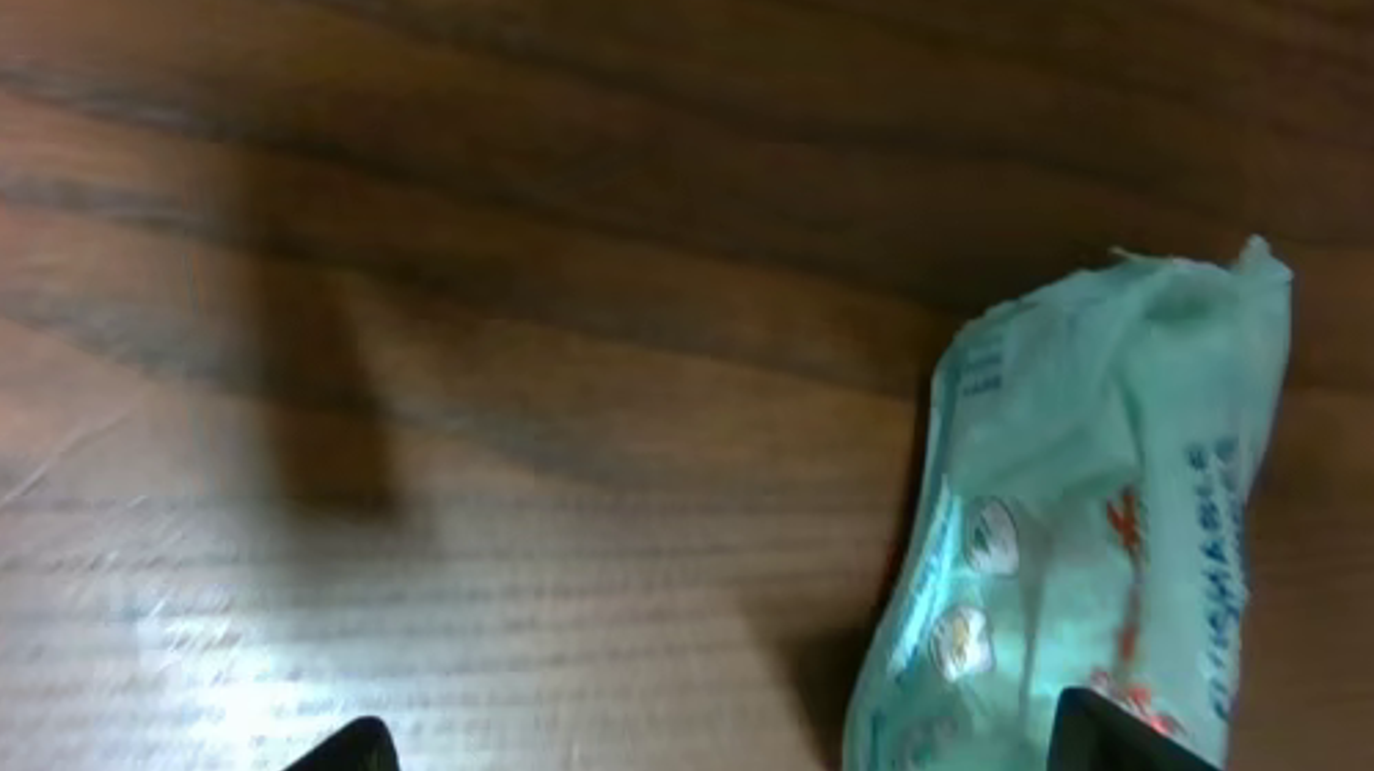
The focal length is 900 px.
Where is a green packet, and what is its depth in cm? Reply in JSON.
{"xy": [1105, 389], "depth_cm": 11.1}
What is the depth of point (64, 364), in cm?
10.6
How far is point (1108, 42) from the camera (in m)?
0.137
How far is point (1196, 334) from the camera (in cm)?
11.1
